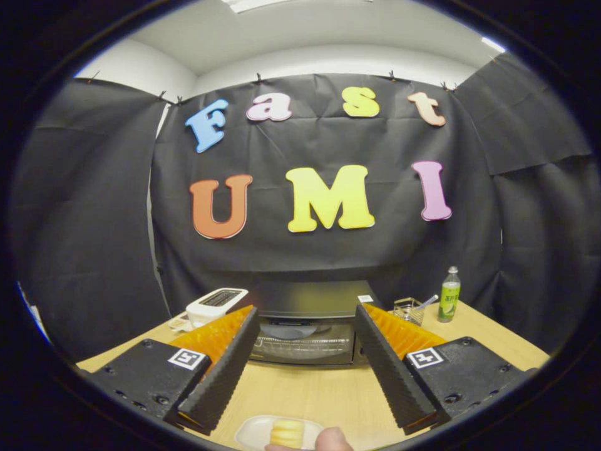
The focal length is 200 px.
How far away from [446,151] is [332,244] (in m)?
0.773

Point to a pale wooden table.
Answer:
(310, 391)

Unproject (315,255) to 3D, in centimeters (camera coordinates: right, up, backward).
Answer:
(5.8, -13.0, -77.2)

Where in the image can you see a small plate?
[253, 432]

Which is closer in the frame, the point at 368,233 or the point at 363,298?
the point at 363,298

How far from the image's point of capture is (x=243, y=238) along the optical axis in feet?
2.673

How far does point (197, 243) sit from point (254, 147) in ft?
1.863

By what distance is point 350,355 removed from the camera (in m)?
0.334

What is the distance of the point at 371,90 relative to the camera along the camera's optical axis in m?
0.884

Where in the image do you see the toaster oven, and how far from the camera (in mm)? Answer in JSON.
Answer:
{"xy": [303, 326], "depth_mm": 332}

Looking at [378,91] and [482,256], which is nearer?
[482,256]

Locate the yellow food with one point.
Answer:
[286, 433]

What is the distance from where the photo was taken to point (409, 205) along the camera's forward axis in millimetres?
760

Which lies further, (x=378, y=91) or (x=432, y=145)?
(x=378, y=91)

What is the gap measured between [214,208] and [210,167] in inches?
9.95

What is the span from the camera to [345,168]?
2.753 ft

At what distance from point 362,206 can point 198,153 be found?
0.872 m

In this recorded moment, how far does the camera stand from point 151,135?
85.5 centimetres

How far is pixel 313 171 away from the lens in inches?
33.44

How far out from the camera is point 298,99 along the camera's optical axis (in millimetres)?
913

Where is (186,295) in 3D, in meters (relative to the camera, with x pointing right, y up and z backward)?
(-0.554, -0.378, -0.827)
